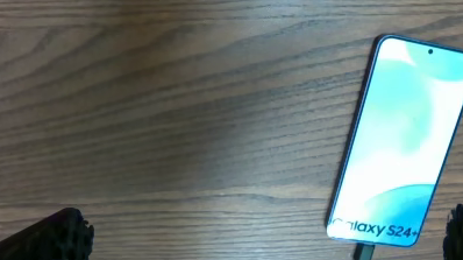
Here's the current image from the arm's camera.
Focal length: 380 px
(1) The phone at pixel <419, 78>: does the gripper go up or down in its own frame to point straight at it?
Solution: down
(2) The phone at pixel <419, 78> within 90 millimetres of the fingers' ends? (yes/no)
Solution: no
